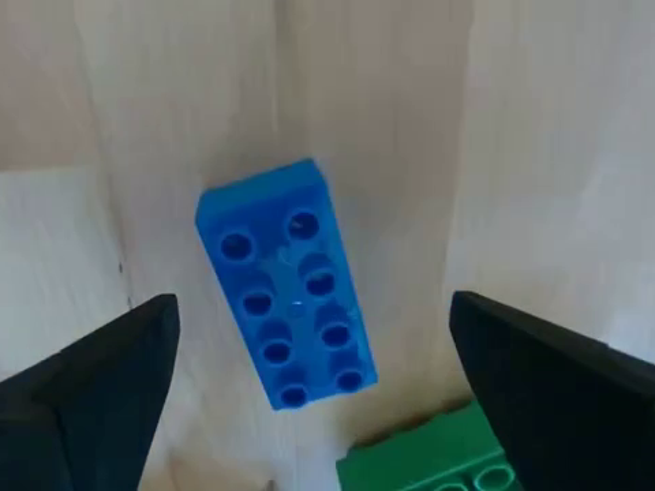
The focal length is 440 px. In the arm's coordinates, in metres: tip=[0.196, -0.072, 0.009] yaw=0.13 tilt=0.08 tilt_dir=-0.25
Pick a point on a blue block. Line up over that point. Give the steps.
Blue block: at (291, 303)
Going straight down, the gripper lands at: (311, 315)
Gap right in the picture ≈ -0.006 m
Gap up in the picture ≈ 0.003 m
Picture right, in the arm's axes = (cos(yaw), sin(yaw)) = (cos(0.13), sin(0.13)) = (0.992, 0.130)
Picture up, in the arm's axes = (-sin(yaw), cos(yaw)) = (-0.130, 0.992)
Move = gap right × picture right + gap up × picture up = -0.006 × (0.992, 0.130) + 0.003 × (-0.130, 0.992) = (-0.006, 0.002) m
Target = tip + move = (0.196, -0.072) + (-0.006, 0.002) = (0.190, -0.070) m
Length of the move = √((-0.006)² + 0.002²) = 0.006 m
Lined up to begin with (within 0.02 m)? 0.006 < 0.02, so yes
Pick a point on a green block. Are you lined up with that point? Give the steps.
Green block: at (422, 452)
Going straight down, the gripper lands at: (311, 315)
Gap right in the picture ≈ 0.044 m
Gap up in the picture ≈ -0.066 m
Picture right, in the arm's axes = (cos(yaw), sin(yaw)) = (cos(0.13), sin(0.13)) = (0.992, 0.130)
Picture up, in the arm's axes = (-sin(yaw), cos(yaw)) = (-0.130, 0.992)
Move = gap right × picture right + gap up × picture up = 0.044 × (0.992, 0.130) + (-0.066) × (-0.130, 0.992) = (0.052, -0.060) m
Target = tip + move = (0.196, -0.072) + (0.052, -0.060) = (0.248, -0.132) m
Length of the move = √(0.052² + (-0.060)²) = 0.079 m
Lined up (within 0.02 m)? 0.079 ≥ 0.02, so no
